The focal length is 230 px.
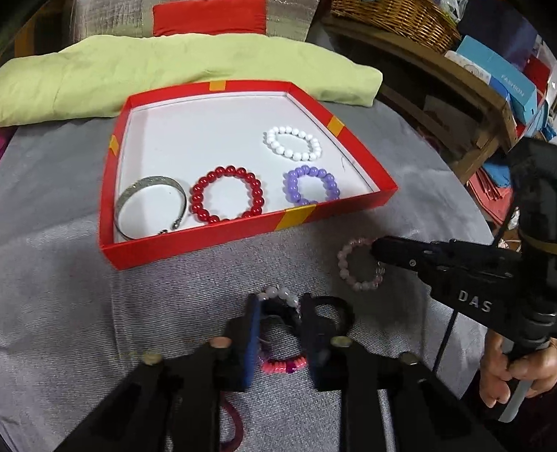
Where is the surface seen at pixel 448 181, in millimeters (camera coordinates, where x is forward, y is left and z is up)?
(362, -354, 101)

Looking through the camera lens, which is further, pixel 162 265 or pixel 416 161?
pixel 416 161

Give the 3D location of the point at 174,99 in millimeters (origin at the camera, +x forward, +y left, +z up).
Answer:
(271, 155, 193)

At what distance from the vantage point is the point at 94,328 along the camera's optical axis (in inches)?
3.92

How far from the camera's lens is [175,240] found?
13.2 centimetres

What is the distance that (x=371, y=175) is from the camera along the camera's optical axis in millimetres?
241

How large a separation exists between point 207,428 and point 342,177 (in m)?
0.245

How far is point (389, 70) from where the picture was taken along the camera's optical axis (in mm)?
747

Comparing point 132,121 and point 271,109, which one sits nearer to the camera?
point 132,121

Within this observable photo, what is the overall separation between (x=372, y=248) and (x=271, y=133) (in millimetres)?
168

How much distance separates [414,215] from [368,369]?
0.239 metres

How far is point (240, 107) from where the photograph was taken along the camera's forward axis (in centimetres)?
28.8

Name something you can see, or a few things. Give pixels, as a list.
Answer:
- black hair tie (340,308)

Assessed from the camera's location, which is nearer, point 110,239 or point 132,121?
point 110,239

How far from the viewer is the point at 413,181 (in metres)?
0.299

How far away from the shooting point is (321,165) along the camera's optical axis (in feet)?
0.790

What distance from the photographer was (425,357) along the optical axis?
13.7 centimetres

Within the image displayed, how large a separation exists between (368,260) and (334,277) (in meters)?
0.040
